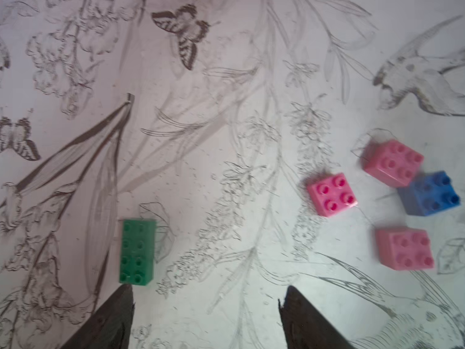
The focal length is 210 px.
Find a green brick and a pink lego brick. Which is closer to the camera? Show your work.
Green brick: at (137, 243), depth ≈ 22.1 cm
Pink lego brick: at (395, 162), depth ≈ 19.8 cm
Depths: 19.8 < 22.1
Answer: pink lego brick
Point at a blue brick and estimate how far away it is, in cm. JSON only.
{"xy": [429, 196], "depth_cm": 19.4}
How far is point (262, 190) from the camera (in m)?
0.229
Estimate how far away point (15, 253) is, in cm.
26.1
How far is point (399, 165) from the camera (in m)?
0.197
